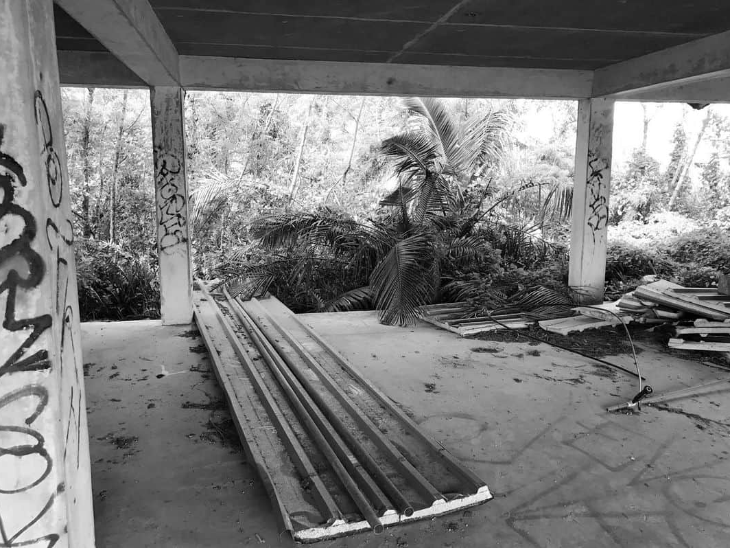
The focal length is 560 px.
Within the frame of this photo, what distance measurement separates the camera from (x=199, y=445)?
4.09m

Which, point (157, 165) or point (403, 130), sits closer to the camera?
point (157, 165)

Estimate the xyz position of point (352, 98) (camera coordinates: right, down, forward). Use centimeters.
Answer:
(-38, -559, 1785)

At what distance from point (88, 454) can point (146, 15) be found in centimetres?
414

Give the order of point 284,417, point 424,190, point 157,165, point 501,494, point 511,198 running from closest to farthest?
point 501,494 → point 284,417 → point 157,165 → point 424,190 → point 511,198

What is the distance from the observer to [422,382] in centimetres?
555

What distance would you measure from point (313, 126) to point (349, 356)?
12.0m

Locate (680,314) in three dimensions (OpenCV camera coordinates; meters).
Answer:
(3.99, 0.51, 7.05)

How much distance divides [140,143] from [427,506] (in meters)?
12.1

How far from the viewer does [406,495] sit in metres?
3.34

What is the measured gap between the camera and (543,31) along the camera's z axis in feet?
20.2

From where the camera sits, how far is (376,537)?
3.02m

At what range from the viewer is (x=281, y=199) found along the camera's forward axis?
41.4ft

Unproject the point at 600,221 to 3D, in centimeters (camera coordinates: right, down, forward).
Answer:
(365, -81, 864)

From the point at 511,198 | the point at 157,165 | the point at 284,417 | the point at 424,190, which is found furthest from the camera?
the point at 511,198

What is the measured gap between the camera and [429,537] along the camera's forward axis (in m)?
3.03

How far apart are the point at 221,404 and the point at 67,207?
2.89 metres

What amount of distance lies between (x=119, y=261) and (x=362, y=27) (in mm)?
7098

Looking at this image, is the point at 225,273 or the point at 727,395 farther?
the point at 225,273

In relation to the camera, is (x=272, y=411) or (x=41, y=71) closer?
(x=41, y=71)

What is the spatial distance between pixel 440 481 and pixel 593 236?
630 centimetres

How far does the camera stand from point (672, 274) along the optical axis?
11360mm

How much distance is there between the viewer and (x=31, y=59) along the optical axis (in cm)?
195
